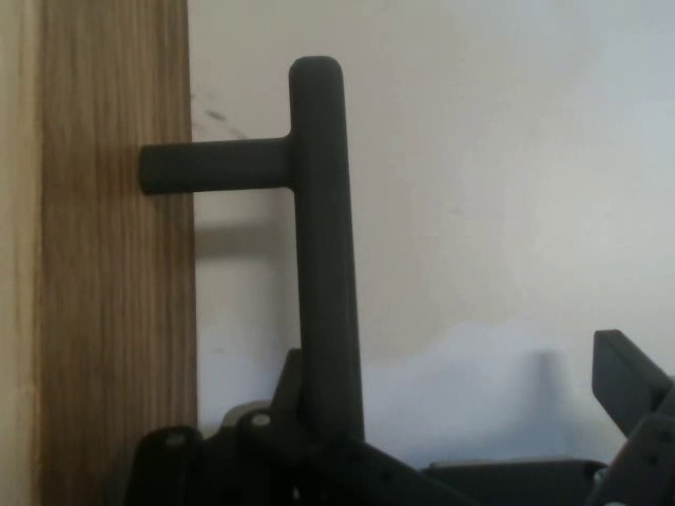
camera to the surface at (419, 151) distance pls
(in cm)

Maybe 23.7 cm.

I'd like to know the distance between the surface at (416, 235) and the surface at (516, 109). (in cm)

I'd say 6.0 cm.

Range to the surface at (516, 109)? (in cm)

That's 23.7 cm.

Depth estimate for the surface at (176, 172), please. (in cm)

Approximately 15.3 cm.

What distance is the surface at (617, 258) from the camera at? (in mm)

About 226 mm from the camera.

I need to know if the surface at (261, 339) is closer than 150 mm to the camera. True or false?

False

